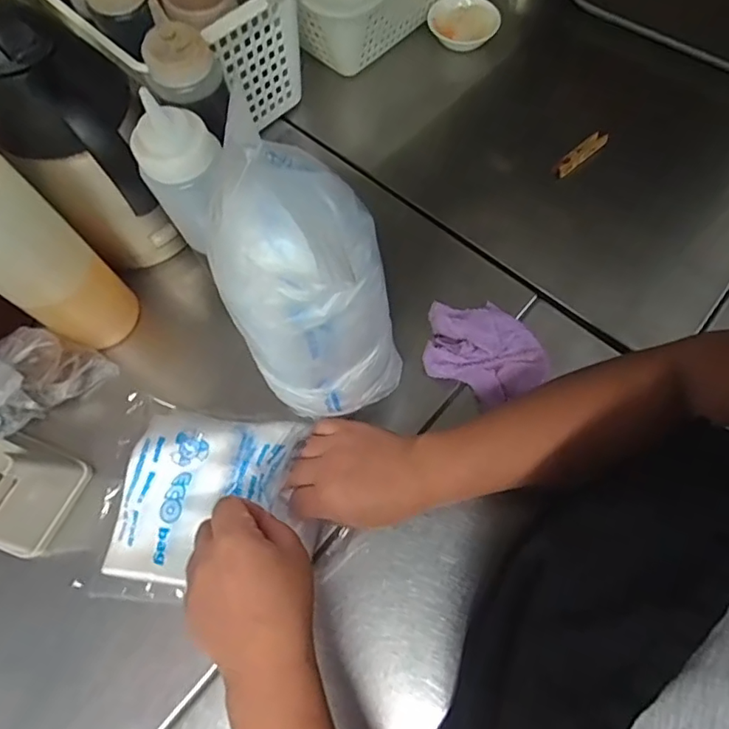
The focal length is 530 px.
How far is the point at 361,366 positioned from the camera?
1.163 ft

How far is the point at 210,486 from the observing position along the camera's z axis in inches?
17.27

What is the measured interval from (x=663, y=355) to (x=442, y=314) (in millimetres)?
191

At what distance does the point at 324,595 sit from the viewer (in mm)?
418

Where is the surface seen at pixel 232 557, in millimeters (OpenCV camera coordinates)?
(-76, 110, 317)

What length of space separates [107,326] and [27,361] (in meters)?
0.070

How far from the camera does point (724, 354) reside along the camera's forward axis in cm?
30.1

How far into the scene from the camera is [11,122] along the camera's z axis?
1.271 feet

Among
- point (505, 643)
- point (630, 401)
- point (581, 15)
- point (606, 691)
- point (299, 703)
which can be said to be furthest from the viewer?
point (581, 15)

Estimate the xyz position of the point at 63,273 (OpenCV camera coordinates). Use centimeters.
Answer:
(-24.4, -7.5, 44.2)

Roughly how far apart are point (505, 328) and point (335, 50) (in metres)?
0.389

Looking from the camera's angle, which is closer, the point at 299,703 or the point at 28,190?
the point at 299,703

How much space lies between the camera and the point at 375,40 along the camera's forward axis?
59.1 centimetres

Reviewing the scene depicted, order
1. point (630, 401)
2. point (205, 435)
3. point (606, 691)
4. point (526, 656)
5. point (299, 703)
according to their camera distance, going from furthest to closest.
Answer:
point (205, 435)
point (630, 401)
point (299, 703)
point (526, 656)
point (606, 691)

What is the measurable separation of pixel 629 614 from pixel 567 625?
0.027m

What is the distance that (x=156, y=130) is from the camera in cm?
35.9

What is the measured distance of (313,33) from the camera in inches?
23.03

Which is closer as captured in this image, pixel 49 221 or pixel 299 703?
pixel 299 703

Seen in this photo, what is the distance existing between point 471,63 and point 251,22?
0.307m

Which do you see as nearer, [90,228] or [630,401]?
[630,401]

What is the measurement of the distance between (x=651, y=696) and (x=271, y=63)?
1.914 feet

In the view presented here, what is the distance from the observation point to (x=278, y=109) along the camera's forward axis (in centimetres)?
58.7

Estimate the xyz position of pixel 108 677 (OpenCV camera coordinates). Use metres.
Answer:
(-0.186, 0.227, 0.411)
